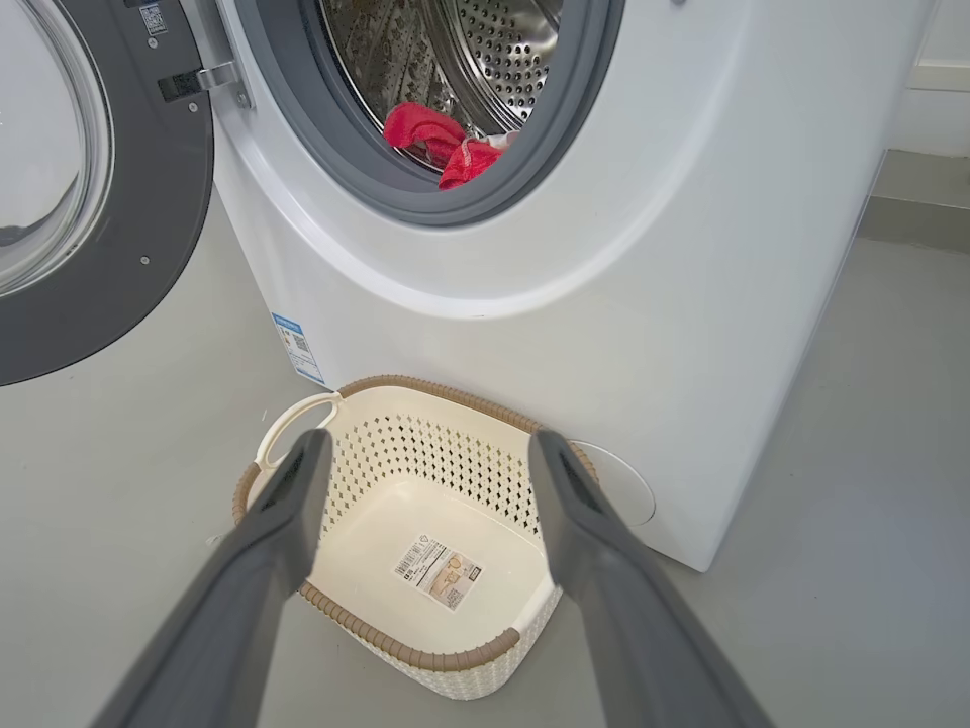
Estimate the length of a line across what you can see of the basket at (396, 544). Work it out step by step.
Physical span ≈ 23.0 cm
Edges: (343, 627), (488, 402)
Span in the image = √((488 - 343)² + (627 - 402)²) = 268 px
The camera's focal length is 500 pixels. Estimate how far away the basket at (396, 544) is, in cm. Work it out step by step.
Distance from the camera = focal length · physical span / span in the image = 500 · 23.0 / 268 = 42.9 cm
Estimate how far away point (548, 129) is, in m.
0.301
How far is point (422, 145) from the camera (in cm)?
47.1
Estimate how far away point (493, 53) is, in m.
0.595
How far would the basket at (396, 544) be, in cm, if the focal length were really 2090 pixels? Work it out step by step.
Distance from the camera = focal length · physical span / span in the image = 2090 · 23.0 / 268 = 179.4 cm
